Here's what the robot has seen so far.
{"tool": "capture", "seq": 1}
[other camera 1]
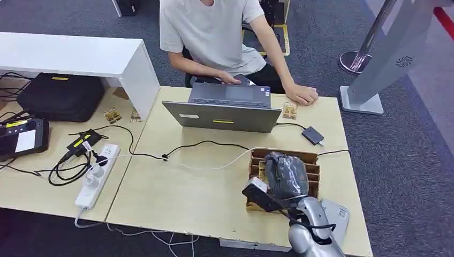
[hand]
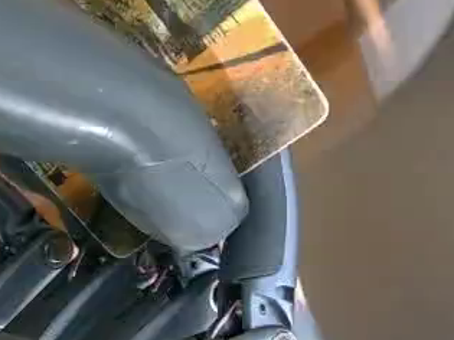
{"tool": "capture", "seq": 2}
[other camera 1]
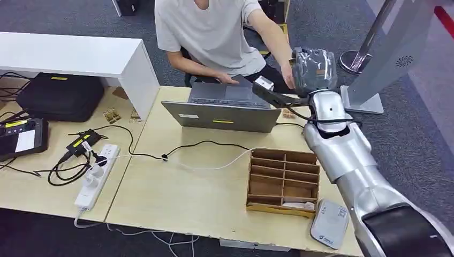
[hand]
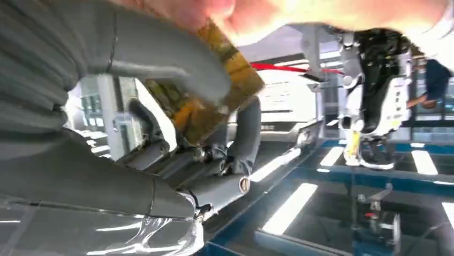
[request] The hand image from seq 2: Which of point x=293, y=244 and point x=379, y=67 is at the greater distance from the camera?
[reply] point x=293, y=244
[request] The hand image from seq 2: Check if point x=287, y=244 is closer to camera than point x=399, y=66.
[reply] No.
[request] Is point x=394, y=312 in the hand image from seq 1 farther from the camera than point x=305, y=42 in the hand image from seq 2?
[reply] No.
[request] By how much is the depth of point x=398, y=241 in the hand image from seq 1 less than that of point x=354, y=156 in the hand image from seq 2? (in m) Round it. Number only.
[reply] 1.42
